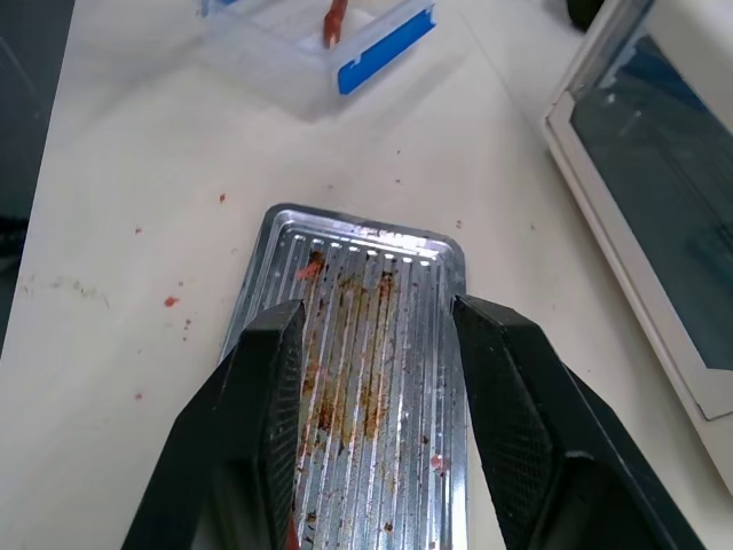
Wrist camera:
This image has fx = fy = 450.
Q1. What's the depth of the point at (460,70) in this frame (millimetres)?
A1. roughly 478 mm

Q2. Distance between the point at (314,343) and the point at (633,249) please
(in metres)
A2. roughly 0.22 m

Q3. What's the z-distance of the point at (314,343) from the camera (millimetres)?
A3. roughly 275 mm

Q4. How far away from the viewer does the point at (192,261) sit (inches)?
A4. roughly 12 in

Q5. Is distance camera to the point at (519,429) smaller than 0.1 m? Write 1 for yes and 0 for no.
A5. 1

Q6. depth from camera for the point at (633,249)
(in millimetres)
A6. roughly 295 mm

